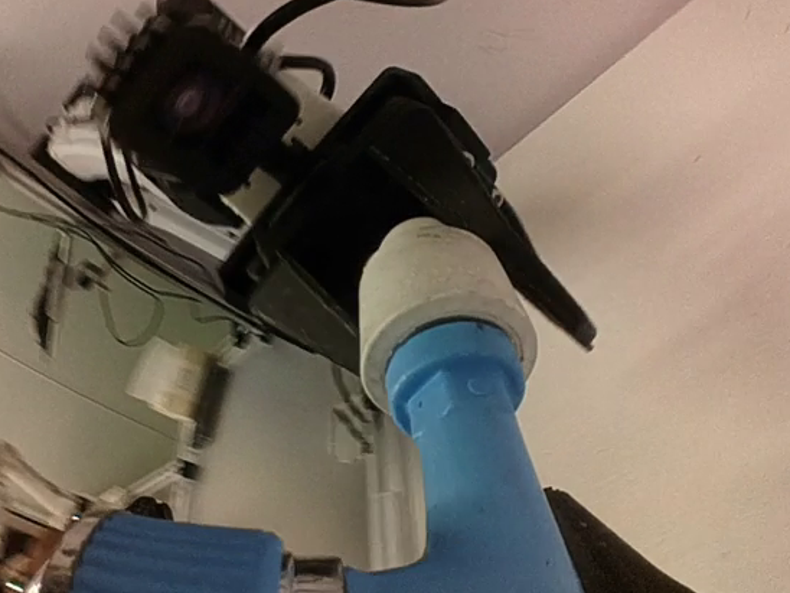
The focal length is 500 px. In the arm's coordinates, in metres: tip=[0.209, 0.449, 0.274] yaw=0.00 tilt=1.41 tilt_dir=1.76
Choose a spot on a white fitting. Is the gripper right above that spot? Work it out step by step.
White fitting: at (434, 271)
Going straight down, the gripper lands at: (690, 586)
Offset right in the picture: about 0.034 m, ignoring height (the point only appears left of the landing spot because of the viewpoint)
Offset up in the picture: about 0.043 m
Picture right, in the arm's axes = (cos(yaw), sin(yaw)) = (cos(0.00), sin(0.00)) = (1.000, 0.000)
Picture up, in the arm's axes = (-sin(yaw), cos(yaw)) = (0.000, 1.000)
Move = offset right * picture right + offset up * picture up = 0.034 * (1.000, 0.000) + 0.043 * (0.000, 1.000) = (0.034, 0.043) m
Goal = tip + move = (0.209, 0.449) + (0.034, 0.043) = (0.243, 0.492) m
Length of the move = sqrt(0.034^2 + 0.043^2) = 0.055 m
Lined up (within 0.02 m)? 0.055 >= 0.02, so no
